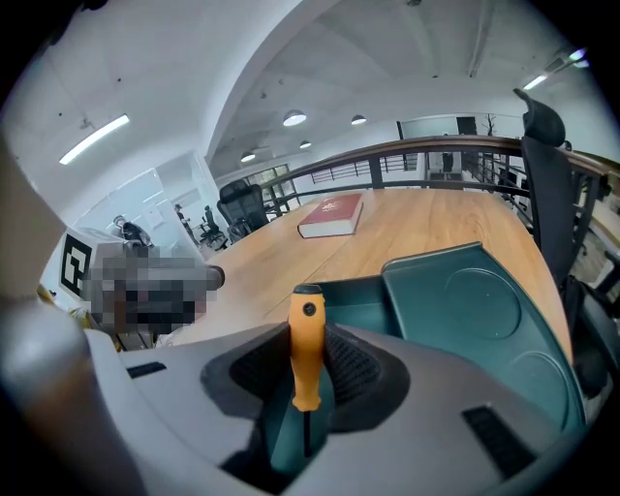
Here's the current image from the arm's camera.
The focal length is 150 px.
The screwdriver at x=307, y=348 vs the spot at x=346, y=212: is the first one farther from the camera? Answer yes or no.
no

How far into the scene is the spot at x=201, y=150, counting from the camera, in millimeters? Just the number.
2282

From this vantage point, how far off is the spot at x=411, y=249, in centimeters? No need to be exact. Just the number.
27

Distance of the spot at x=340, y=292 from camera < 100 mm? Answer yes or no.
no

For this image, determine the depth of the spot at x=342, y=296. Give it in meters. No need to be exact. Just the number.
0.20

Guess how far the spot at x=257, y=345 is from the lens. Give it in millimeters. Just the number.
69

